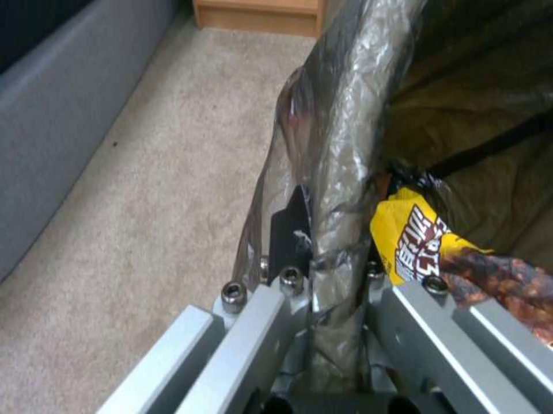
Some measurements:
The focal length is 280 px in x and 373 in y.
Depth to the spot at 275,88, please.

About 73.2 centimeters

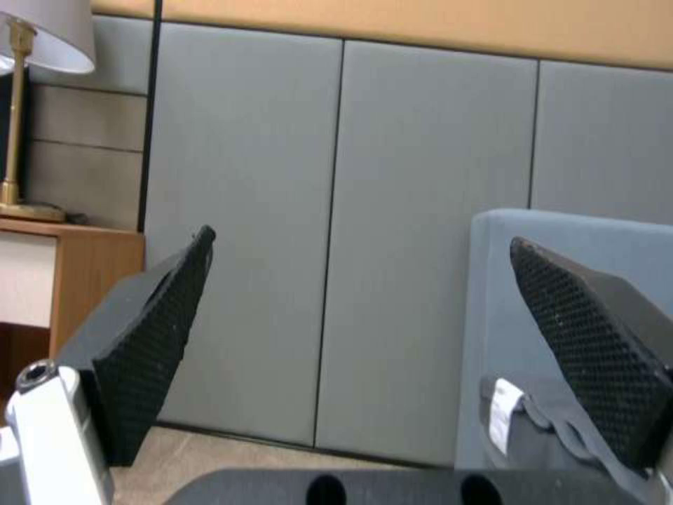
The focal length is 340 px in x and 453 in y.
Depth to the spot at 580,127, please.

About 94.7 centimeters

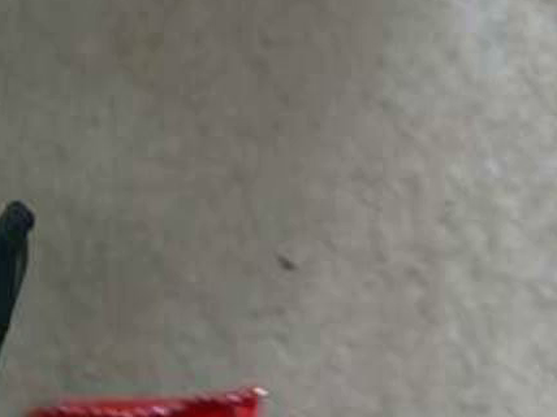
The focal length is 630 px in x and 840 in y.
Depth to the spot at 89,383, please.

About 16.1 centimeters

